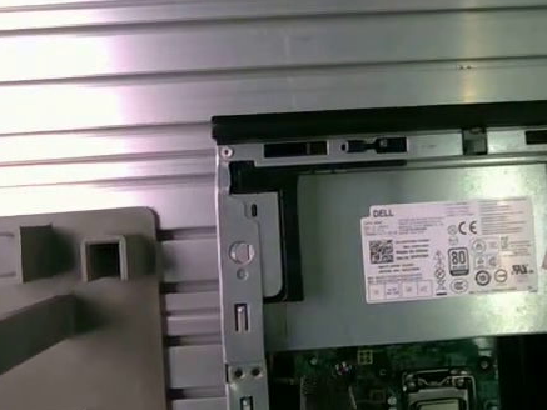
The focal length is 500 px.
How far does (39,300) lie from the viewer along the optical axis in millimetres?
368

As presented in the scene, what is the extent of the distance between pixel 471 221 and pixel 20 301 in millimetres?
318

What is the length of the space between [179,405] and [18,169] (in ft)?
0.703

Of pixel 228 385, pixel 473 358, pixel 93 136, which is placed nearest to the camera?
pixel 228 385

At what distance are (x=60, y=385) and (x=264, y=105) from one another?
25.5cm

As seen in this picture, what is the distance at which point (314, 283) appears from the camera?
216 mm

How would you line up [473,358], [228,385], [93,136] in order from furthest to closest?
[93,136] > [473,358] > [228,385]

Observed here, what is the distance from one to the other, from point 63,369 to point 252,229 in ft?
0.802

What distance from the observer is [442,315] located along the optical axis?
8.48 inches

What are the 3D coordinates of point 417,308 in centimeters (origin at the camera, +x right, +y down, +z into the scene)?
(6.3, 4.5, 21.5)

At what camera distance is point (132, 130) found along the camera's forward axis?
377 mm

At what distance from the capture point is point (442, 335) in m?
0.215

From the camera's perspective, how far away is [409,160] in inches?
8.22

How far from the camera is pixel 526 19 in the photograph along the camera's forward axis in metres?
0.372

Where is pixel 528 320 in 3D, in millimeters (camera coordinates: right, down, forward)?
(113, 51, 214)

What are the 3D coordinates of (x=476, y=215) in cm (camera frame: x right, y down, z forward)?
(9.0, 0.5, 21.5)

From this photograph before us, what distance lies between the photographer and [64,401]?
367 millimetres

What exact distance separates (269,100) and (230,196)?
186 millimetres

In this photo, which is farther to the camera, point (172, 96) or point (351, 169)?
point (172, 96)

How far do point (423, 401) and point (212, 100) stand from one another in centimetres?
26.9

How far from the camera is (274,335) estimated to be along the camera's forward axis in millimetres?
216

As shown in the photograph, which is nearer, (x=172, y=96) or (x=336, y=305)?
(x=336, y=305)
